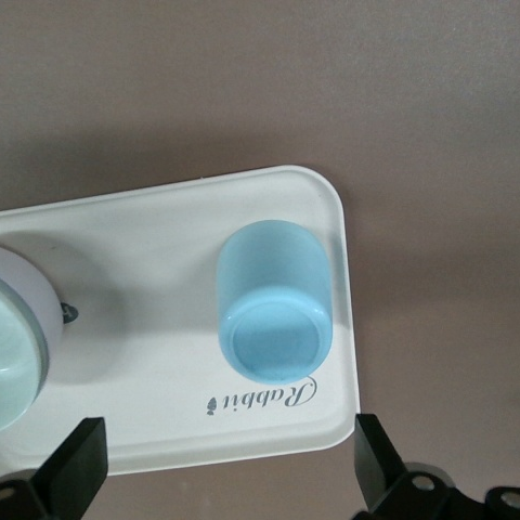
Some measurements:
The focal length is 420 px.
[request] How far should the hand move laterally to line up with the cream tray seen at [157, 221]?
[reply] Left: 55 mm.
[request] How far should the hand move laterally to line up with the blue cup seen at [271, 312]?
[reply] Right: 16 mm.
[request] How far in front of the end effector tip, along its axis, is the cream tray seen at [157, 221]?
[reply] 114 mm.
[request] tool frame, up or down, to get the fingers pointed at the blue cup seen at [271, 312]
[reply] Up.
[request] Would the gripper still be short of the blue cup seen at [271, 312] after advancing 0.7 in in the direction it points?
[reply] Yes.
